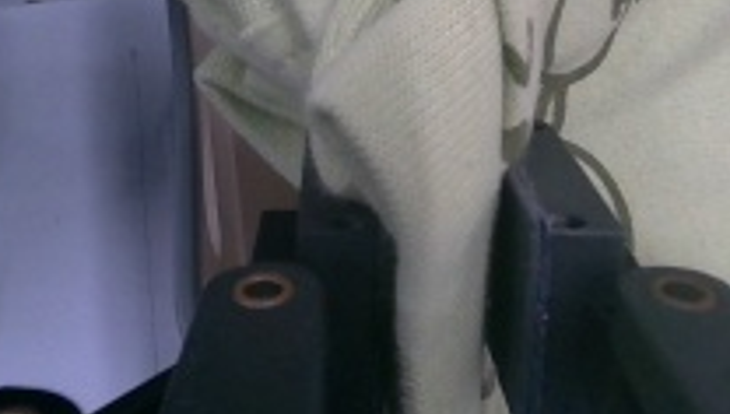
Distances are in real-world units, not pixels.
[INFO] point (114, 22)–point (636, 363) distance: 0.275 meters
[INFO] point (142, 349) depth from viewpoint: 0.244 meters
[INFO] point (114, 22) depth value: 0.297 meters
